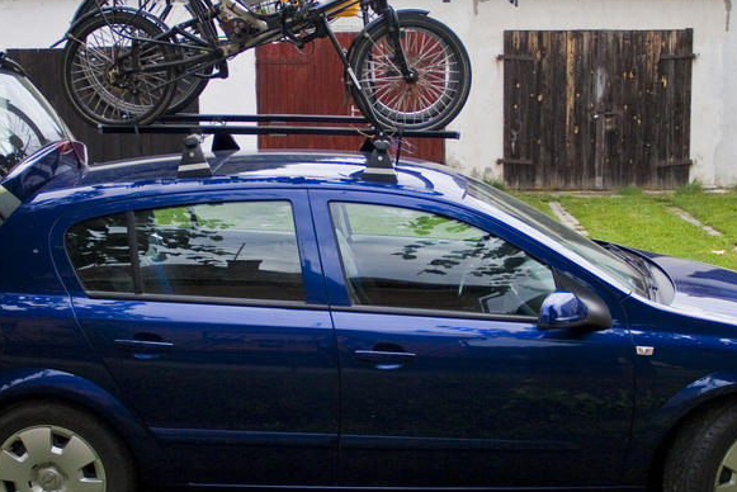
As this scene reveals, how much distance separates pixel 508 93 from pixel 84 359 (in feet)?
38.8

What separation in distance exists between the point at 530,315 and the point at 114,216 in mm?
1774

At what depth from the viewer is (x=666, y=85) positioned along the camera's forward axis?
15212 mm

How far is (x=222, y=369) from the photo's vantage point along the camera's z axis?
4186mm

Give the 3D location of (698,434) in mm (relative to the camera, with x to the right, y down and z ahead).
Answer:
(1330, 760, 4232)

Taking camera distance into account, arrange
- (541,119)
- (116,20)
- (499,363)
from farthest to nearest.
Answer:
(541,119) → (116,20) → (499,363)

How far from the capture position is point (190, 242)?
436cm

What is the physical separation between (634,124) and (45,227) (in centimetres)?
1226

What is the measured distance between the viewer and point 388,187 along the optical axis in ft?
14.4

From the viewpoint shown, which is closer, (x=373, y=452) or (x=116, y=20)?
(x=373, y=452)

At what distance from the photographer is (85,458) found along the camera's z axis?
13.9 feet

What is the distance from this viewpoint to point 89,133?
15.0 m

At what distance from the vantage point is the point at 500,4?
15156 millimetres

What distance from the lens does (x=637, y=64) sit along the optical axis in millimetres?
15162

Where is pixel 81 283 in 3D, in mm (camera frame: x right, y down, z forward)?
(-1183, 154, 4314)

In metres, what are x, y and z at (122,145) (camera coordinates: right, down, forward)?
(-3.60, -1.47, 15.27)

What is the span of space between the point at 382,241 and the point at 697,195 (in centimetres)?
1135

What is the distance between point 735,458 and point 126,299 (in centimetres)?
254

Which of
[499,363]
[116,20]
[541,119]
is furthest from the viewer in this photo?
[541,119]

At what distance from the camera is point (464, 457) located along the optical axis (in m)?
4.26

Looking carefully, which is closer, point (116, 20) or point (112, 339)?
point (112, 339)

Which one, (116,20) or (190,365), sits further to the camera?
(116,20)

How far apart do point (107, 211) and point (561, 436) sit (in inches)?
82.4
